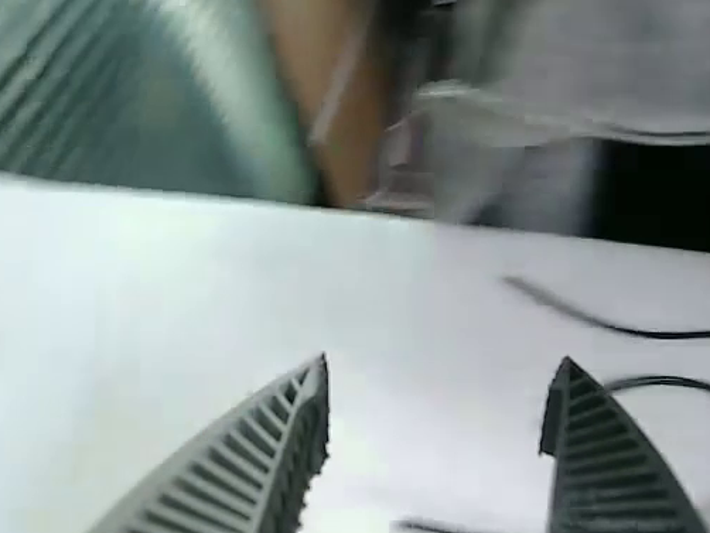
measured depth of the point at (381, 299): 346 mm
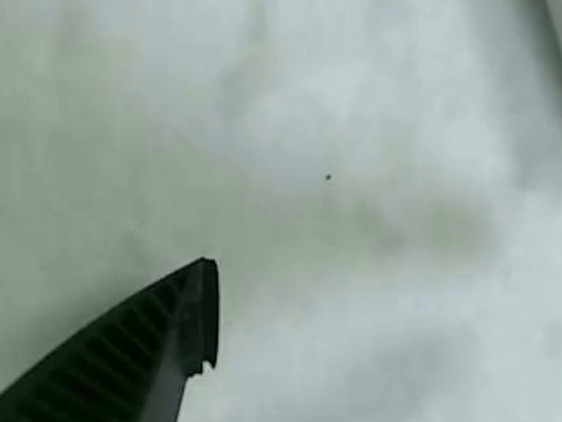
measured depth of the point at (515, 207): 147 mm
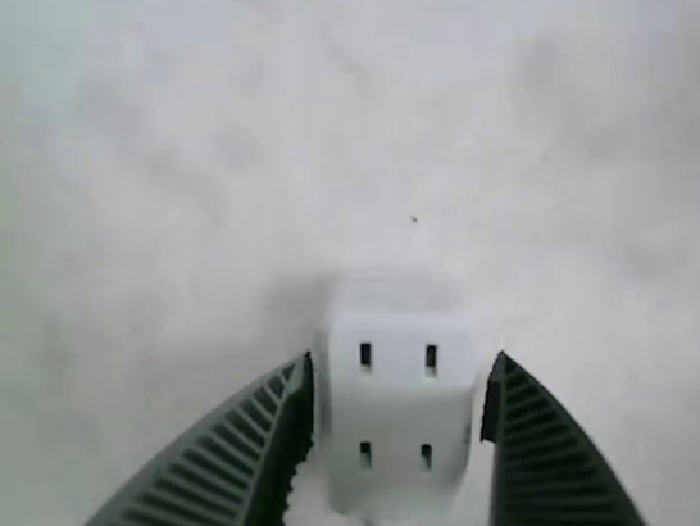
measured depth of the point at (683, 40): 116 mm
